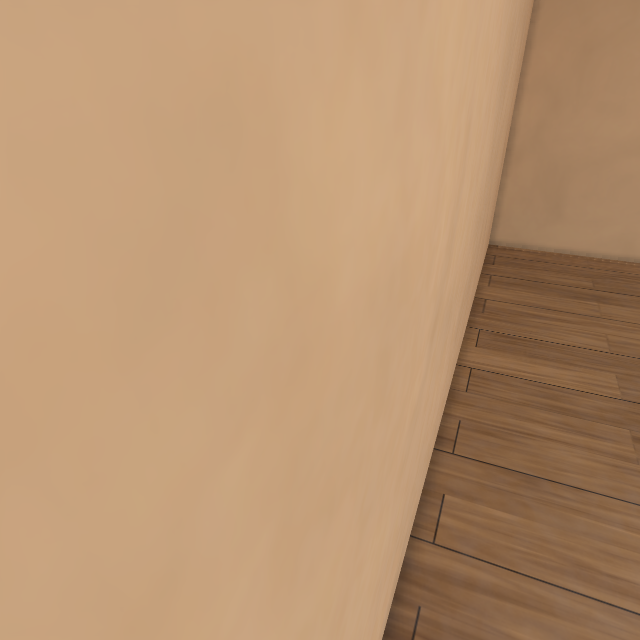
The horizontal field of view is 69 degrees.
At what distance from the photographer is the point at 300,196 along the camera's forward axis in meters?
0.156

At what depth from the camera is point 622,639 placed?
0.818 meters

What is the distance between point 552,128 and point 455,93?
7.193ft

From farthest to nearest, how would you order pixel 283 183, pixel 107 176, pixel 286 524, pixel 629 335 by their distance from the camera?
pixel 629 335
pixel 286 524
pixel 283 183
pixel 107 176

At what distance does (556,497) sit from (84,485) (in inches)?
48.29

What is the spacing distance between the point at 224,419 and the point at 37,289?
0.074 metres

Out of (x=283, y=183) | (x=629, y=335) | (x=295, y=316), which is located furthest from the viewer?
(x=629, y=335)

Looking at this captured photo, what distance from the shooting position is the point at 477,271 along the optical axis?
1813mm

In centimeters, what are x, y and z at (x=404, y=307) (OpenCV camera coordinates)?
(7.1, -1.1, 39.0)

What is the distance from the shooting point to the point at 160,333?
0.333ft

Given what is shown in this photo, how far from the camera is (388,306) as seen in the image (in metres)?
0.327

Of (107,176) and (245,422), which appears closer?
(107,176)

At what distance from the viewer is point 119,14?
77 mm

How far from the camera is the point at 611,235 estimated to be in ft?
7.726

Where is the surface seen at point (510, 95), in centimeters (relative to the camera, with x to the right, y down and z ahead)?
(66.6, -78.5, 161.5)

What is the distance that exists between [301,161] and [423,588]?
0.964 m

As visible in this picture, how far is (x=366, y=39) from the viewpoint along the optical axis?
0.186 meters

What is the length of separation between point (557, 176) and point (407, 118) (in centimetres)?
242.6

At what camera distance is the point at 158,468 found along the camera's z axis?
11.0 cm

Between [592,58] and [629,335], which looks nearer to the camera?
[629,335]

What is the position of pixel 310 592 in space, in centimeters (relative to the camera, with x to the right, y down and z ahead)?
(-0.6, 16.0, 27.1)

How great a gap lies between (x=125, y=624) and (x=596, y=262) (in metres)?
2.719
